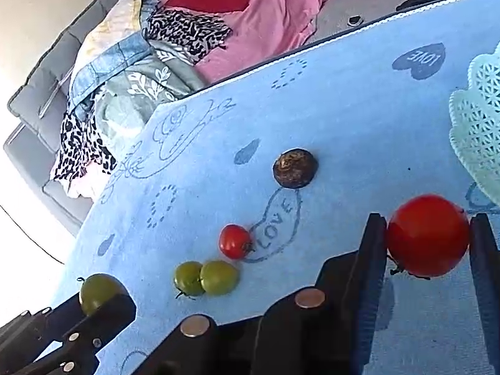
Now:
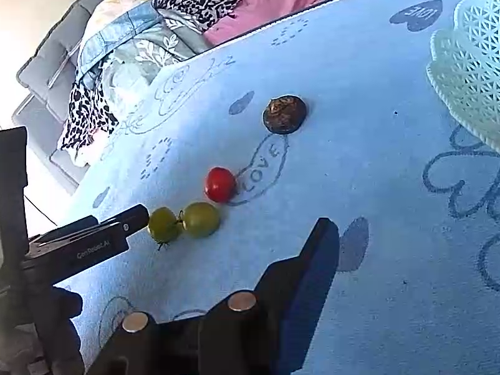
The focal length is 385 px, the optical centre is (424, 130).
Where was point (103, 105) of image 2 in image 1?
[96, 138]
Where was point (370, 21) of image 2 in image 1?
[372, 65]
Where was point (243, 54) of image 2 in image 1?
[242, 96]
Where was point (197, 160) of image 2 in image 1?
[207, 213]
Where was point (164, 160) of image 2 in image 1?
[171, 209]
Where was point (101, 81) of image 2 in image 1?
[94, 113]
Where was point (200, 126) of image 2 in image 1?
[205, 175]
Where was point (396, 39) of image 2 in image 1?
[401, 87]
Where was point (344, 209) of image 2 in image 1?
hidden
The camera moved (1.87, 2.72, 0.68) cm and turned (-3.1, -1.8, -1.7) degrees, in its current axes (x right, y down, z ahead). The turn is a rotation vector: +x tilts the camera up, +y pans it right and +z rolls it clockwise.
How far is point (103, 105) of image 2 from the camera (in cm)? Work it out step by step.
Same point in image 1: (96, 138)
Lens distortion: too large to triangulate
Estimated depth: about 90.7 cm
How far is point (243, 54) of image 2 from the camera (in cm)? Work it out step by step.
Same point in image 1: (242, 96)
Lens distortion: too large to triangulate
Estimated depth: about 50.3 cm
